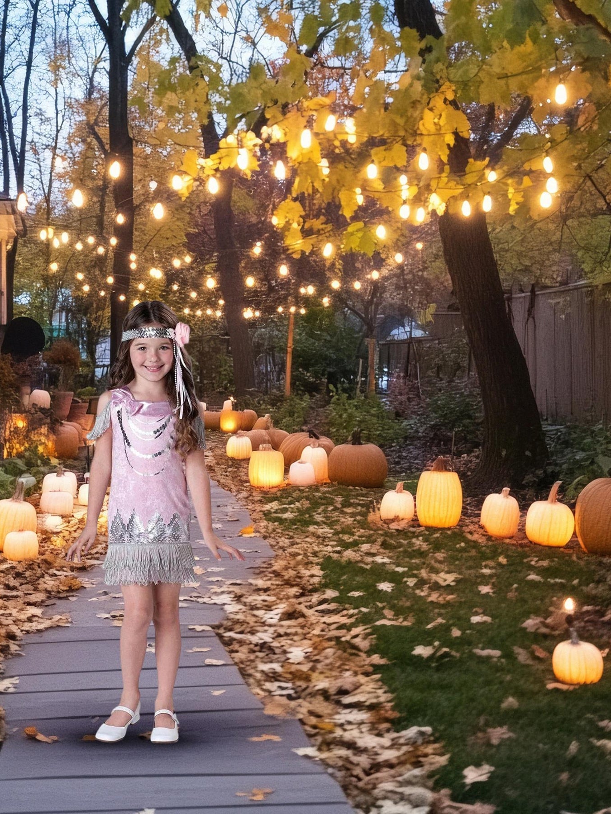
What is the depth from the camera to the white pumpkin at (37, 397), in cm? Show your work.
Edge pixels: (27, 402), (51, 402)
Real size across the view ≈ 34.9 cm
Size in the image = 51 - 27 = 24 px
Focal length ≈ 960 px
Depth = focal length × real size / size in the image = 960 × 34.9 / 24 = 1396.0 cm
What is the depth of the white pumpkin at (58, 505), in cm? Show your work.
Edge pixels: (39, 503), (73, 503)
Real size across the view ≈ 31.4 cm
Size in the image = 73 - 39 = 34 px
Depth = focal length × real size / size in the image = 960 × 31.4 / 34 = 886.6 cm
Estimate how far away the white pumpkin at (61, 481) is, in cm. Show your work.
Edge pixels: (42, 481), (77, 481)
Real size across the view ≈ 32.8 cm
Size in the image = 77 - 42 = 35 px
Depth = focal length × real size / size in the image = 960 × 32.8 / 35 = 899.7 cm
